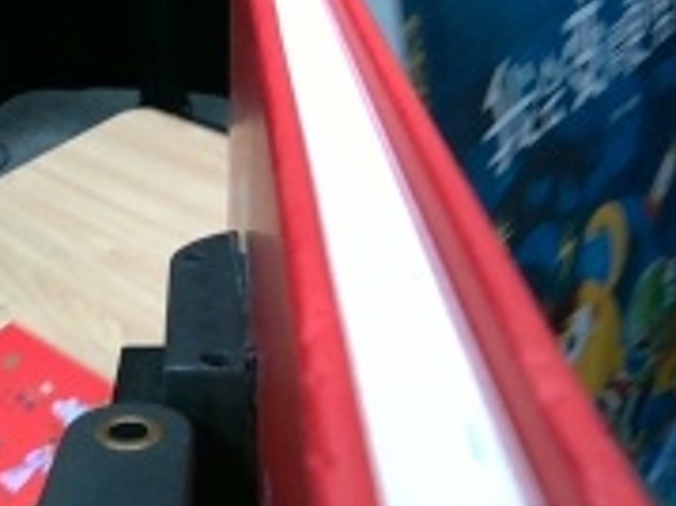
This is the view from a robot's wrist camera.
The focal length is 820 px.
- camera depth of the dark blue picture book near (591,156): 12.5 in
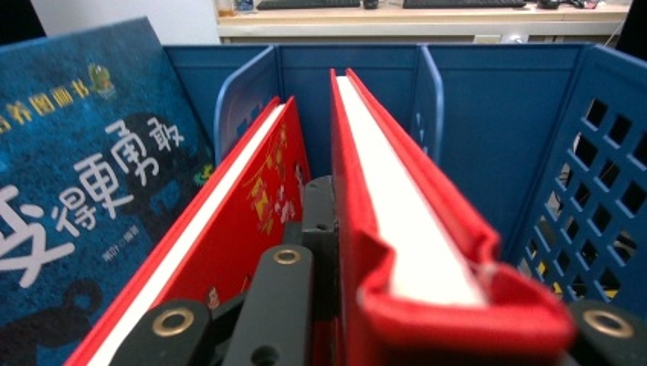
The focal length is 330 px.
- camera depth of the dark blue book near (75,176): 5.6 in
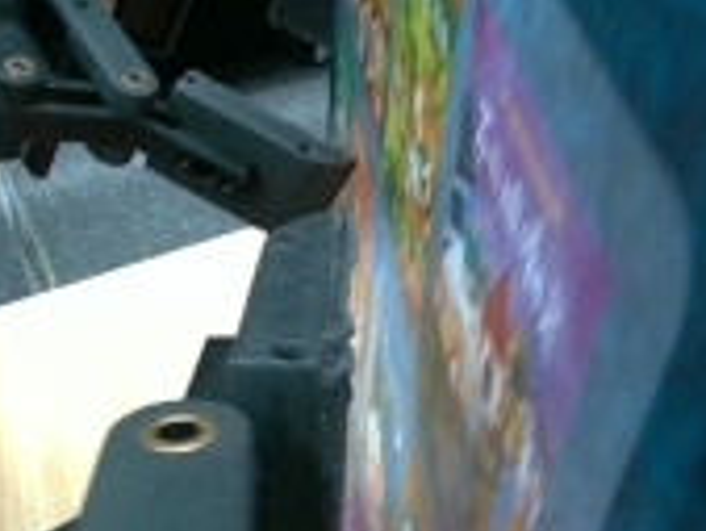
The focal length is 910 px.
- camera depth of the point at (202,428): 2.9 in
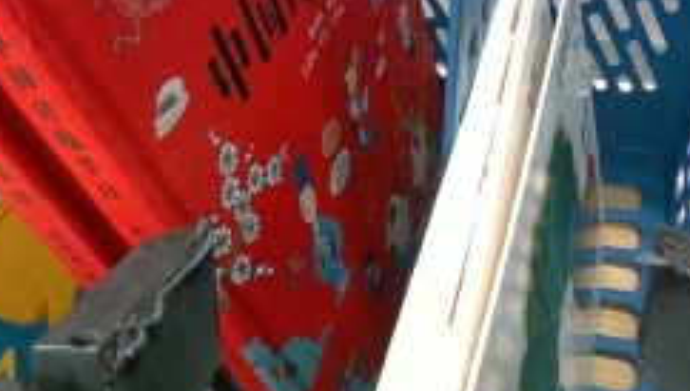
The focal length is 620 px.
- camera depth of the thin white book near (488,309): 4.6 in
